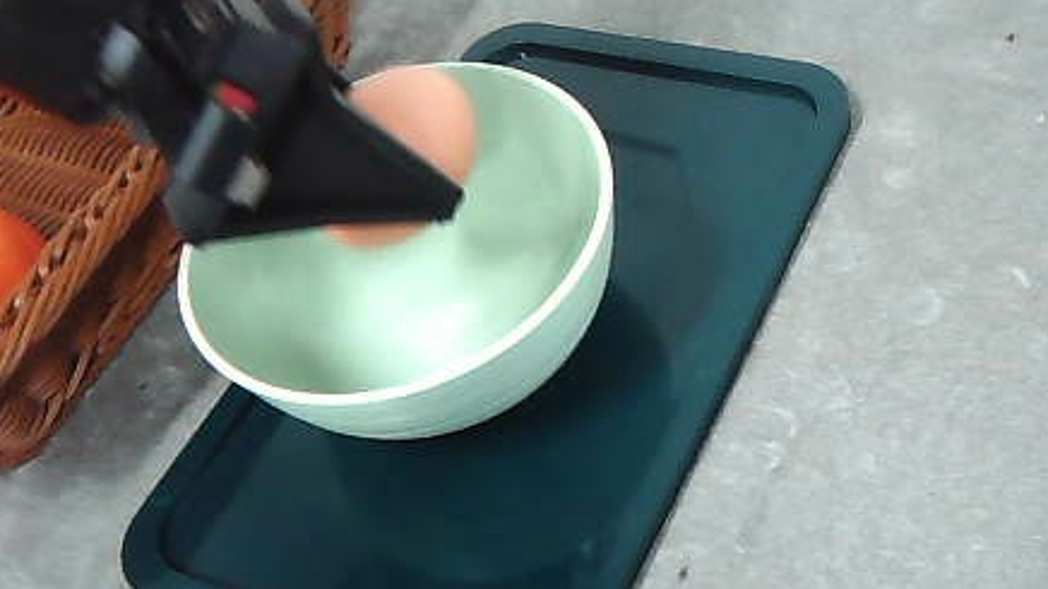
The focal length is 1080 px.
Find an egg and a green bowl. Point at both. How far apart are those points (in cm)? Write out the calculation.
Egg: at (414, 102), depth ≈ 33.1 cm
Green bowl: at (426, 335), depth ≈ 36.2 cm
Gap across the image ≈ 6.7 cm
Depth gap = 36.2 - 33.1 = 3.1 cm
Straight-line distance = √(gap across the image² + depth gap²) = √(6.7² + 3.1²) = 7.4 cm
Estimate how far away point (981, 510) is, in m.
0.309
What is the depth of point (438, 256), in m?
0.368
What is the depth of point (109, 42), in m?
0.238
